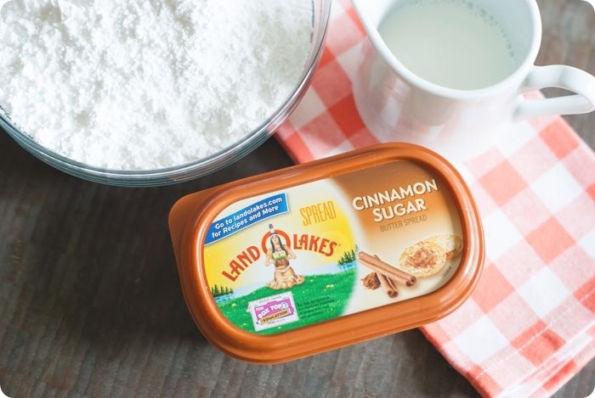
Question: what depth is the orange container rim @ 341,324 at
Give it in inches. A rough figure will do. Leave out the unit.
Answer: 15

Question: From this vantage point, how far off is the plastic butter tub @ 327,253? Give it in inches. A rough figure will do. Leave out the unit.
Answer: 15

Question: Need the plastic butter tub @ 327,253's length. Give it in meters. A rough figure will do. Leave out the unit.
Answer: 0.13

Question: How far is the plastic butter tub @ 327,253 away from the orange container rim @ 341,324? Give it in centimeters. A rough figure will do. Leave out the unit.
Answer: 3

